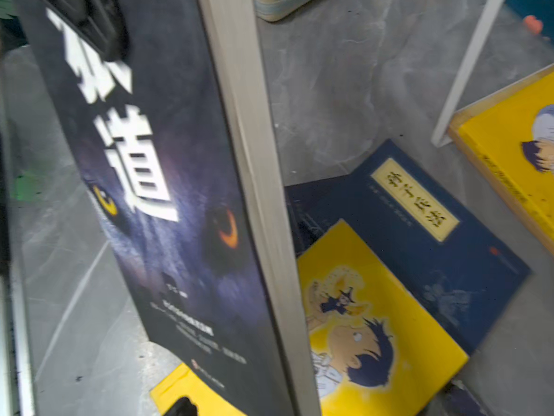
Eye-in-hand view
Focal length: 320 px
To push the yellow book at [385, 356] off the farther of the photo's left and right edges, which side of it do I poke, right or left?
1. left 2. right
2
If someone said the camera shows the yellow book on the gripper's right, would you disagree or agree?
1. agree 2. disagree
1
